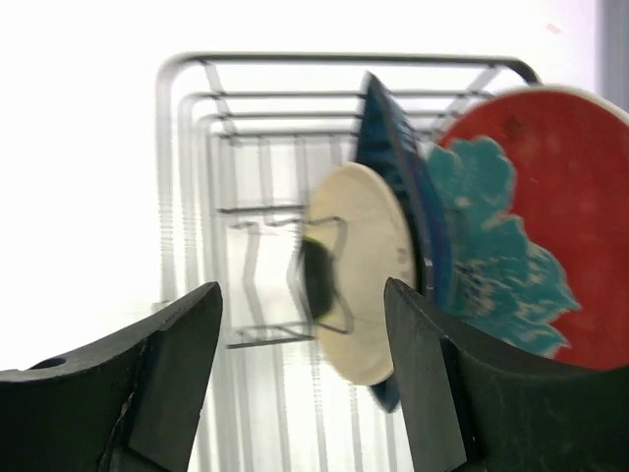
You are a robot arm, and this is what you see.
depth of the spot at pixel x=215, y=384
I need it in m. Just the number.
0.324

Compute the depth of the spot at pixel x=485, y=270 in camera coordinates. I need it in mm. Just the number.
277

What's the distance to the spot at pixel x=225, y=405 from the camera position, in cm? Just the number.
32.5

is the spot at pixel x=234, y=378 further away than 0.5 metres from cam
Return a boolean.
False

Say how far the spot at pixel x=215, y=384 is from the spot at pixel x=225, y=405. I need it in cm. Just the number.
1.9

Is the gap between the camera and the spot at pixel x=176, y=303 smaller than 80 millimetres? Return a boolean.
False

